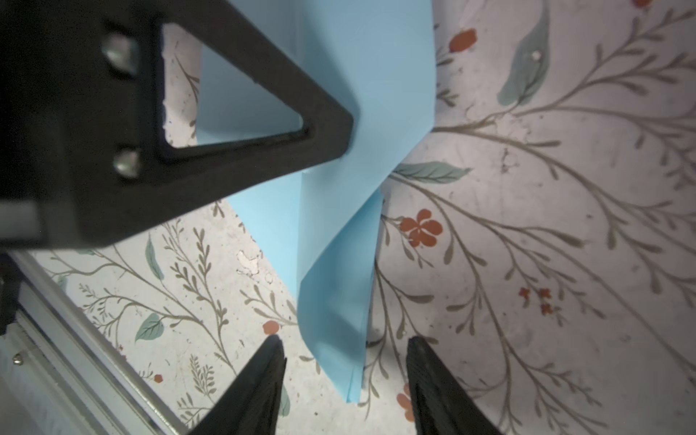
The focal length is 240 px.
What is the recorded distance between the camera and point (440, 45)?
0.091 metres

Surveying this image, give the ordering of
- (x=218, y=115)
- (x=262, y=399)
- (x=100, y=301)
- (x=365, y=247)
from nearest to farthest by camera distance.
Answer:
(x=262, y=399) < (x=365, y=247) < (x=218, y=115) < (x=100, y=301)

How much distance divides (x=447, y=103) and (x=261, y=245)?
0.104 metres

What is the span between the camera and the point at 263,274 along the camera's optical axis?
4.99 inches

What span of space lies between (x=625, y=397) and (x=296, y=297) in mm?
127

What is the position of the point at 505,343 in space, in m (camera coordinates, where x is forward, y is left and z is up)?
(0.094, -0.061, -0.048)

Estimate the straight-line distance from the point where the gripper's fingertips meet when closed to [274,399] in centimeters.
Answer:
2.9

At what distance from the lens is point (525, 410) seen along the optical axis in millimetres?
94

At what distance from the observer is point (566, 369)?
88 mm

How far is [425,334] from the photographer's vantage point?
0.103 m

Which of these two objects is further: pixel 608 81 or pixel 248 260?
pixel 248 260

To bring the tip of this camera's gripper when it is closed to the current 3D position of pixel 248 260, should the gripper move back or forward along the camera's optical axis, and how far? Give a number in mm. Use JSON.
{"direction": "forward", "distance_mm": 35}

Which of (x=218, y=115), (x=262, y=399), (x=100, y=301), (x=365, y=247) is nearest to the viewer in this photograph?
(x=262, y=399)

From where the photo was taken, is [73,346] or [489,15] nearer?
[489,15]

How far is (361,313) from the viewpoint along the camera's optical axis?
0.109m

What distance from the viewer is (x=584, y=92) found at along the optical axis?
0.260ft

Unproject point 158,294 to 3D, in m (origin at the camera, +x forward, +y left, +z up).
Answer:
(0.155, 0.121, -0.049)

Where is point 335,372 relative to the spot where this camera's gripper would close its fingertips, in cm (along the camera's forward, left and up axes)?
(2.1, 0.5, -2.1)

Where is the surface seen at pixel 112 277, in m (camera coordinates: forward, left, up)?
(0.168, 0.163, -0.043)

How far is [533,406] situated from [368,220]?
9.2 centimetres

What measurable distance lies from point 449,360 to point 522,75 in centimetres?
10.5

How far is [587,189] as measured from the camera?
8.1 centimetres

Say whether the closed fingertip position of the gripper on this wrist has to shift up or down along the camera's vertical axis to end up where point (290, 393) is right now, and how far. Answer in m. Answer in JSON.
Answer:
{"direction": "down", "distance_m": 0.040}

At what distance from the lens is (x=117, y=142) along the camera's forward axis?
5.1 centimetres

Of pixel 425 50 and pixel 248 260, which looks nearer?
pixel 425 50

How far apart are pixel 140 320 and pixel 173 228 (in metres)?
0.071

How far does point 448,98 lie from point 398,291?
7.6 cm
